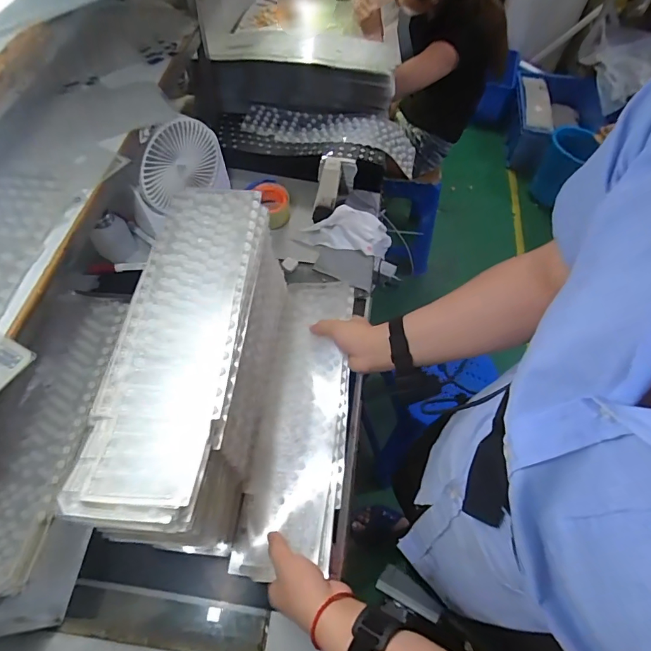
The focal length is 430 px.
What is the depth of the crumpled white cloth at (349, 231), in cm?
85.9
